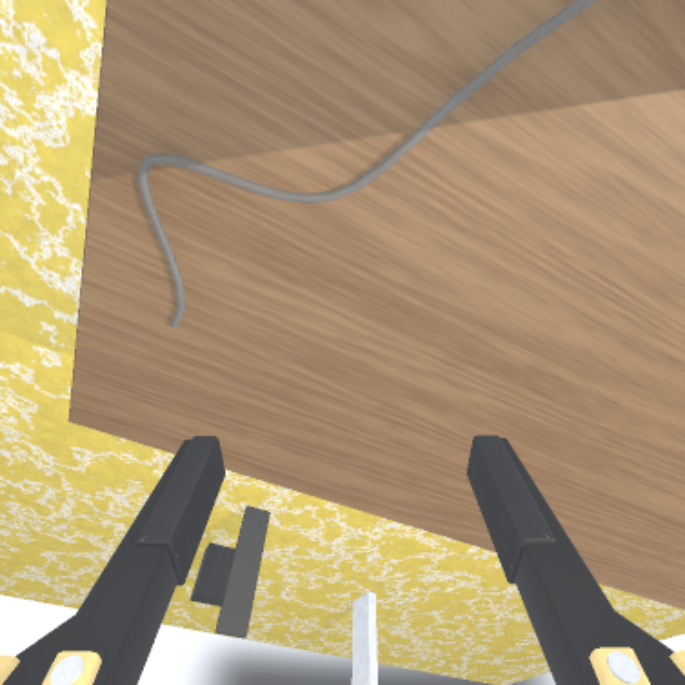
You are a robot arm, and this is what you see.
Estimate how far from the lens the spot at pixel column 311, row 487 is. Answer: around 19.5 inches
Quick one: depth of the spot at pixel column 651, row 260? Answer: around 11.8 inches
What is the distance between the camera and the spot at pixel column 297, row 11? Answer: around 9.0 inches
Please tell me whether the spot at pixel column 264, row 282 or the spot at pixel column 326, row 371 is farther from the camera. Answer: the spot at pixel column 326, row 371
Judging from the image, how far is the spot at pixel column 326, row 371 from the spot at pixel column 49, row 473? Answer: around 96.4 inches
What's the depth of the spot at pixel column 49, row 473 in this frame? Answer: around 83.3 inches
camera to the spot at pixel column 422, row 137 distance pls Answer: around 10.0 inches
